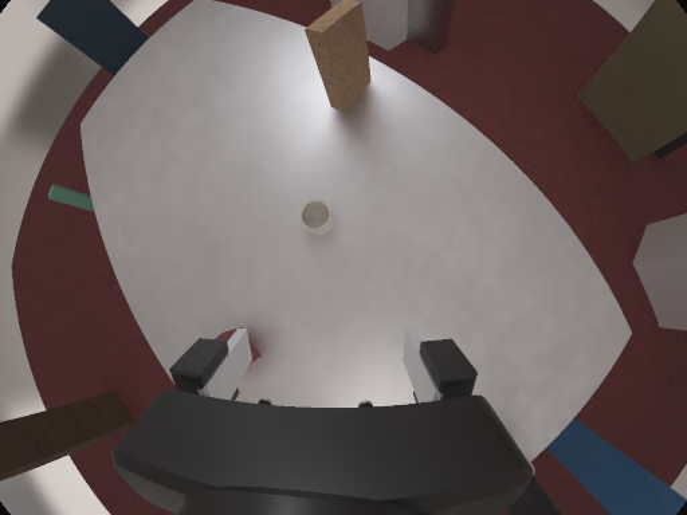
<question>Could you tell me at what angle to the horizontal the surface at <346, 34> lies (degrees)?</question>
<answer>Roughly 90 degrees</answer>
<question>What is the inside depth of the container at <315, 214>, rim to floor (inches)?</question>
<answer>Roughly 0.8 inches</answer>
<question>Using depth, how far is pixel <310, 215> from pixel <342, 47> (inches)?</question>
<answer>Roughly 9.9 inches</answer>
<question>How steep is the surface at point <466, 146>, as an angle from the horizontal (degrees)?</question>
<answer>Roughly 0 degrees</answer>
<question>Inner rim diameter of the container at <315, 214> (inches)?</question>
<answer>Roughly 1.5 inches</answer>
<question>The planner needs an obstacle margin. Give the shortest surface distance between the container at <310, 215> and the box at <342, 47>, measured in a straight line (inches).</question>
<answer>Roughly 6.7 inches</answer>
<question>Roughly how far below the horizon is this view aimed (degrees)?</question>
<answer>Roughly 80 degrees</answer>
